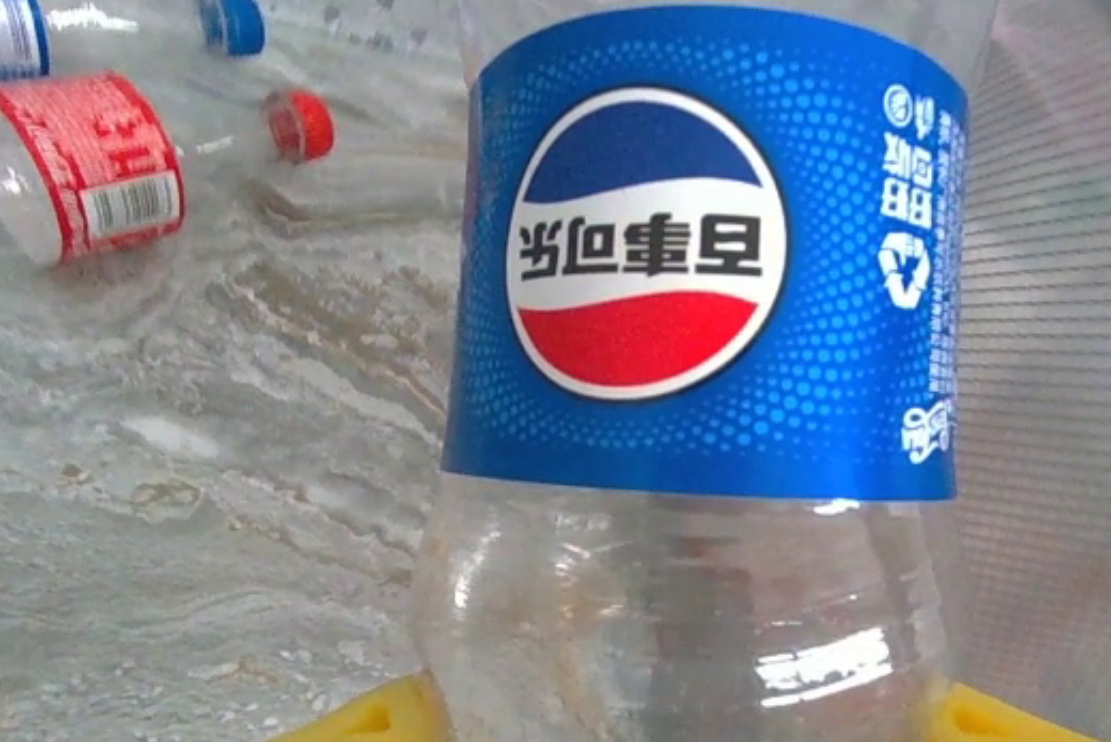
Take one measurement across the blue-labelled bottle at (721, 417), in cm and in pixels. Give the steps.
Actual size ≈ 4.8 cm
Opposite edges: (451, 403), (954, 430)
Size in the image = √((954 - 451)² + (430 - 403)²) = 504 px
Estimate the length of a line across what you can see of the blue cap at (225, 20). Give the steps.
Actual size ≈ 2.7 cm
Opposite edges: (201, 20), (263, 20)
Size in the image = 263 - 201 = 62 px
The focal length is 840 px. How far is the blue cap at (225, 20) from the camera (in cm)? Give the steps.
Distance from the camera = focal length · actual size / size in the image = 840 · 2.7 / 62 = 36.6 cm
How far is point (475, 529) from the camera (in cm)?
7.7
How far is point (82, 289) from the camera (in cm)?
32.0
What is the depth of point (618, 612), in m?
0.071
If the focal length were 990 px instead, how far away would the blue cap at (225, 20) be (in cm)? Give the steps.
Distance from the camera = focal length · actual size / size in the image = 990 · 2.7 / 62 = 43.1 cm
